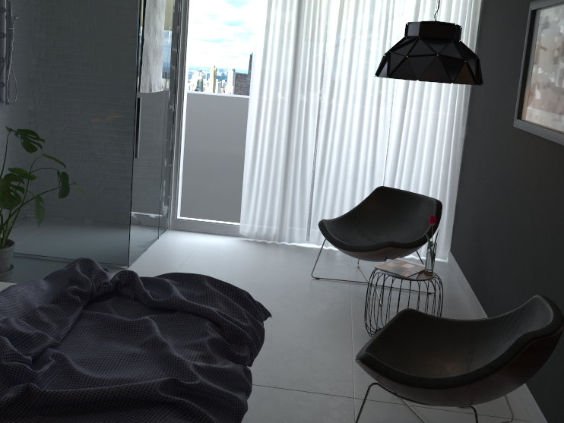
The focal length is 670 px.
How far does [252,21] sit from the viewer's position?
5.74 meters

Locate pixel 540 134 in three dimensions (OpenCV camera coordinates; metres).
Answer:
(1.33, -0.40, 3.49)

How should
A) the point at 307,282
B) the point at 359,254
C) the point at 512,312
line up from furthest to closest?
the point at 307,282 → the point at 359,254 → the point at 512,312

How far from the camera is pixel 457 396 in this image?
2.65m

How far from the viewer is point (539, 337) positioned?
8.47ft

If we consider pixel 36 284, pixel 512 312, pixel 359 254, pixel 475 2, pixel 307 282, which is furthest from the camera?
pixel 475 2

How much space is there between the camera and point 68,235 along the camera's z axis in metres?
4.98

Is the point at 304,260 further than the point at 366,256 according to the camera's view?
Yes

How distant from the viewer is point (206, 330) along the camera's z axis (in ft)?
8.52

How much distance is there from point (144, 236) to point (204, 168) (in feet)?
3.33

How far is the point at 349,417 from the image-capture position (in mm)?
3223

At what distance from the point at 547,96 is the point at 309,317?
6.42ft

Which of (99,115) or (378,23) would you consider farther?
(378,23)

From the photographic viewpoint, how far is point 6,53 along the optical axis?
15.5ft

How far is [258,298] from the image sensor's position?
15.2 feet

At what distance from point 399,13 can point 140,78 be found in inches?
87.6

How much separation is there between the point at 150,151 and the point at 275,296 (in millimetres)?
1558

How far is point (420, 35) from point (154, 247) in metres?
2.93

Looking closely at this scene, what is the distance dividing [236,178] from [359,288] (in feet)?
5.48

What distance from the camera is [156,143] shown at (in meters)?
5.40

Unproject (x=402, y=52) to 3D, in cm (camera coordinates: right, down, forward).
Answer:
(66, -87, 365)

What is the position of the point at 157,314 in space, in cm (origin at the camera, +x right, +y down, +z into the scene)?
(-52, 43, 280)

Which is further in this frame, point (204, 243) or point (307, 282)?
point (204, 243)
